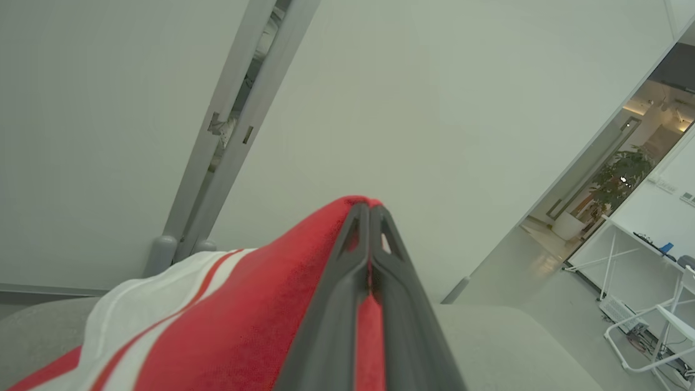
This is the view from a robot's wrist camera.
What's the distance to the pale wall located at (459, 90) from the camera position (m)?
0.65 meters or so.
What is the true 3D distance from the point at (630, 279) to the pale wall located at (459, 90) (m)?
Approximately 3.37 meters.
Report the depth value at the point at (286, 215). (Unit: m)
0.68 meters, roughly.
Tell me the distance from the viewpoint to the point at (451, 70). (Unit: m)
Roughly 0.61 meters from the viewpoint.
